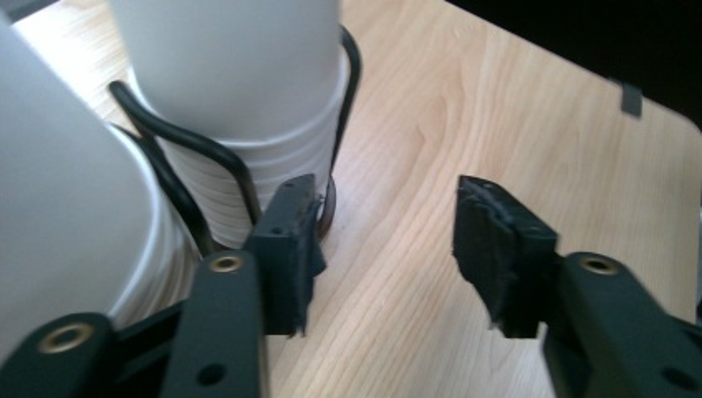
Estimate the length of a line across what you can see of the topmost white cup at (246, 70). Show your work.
True size ≈ 6.9 cm
Endpoints: (134, 70), (336, 70)
Apparent size = 336 - 134 = 202 px
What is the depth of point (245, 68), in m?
0.109
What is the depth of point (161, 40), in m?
0.101
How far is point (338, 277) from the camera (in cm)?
24.2
